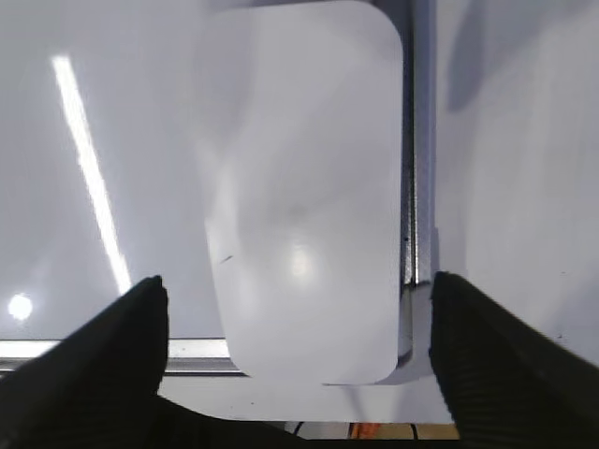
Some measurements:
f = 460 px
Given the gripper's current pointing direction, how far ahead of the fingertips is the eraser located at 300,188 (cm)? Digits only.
2.5
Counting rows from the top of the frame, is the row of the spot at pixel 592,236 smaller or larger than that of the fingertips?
Smaller.
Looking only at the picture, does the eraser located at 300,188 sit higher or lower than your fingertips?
Higher.
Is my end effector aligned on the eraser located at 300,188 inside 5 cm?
Yes.
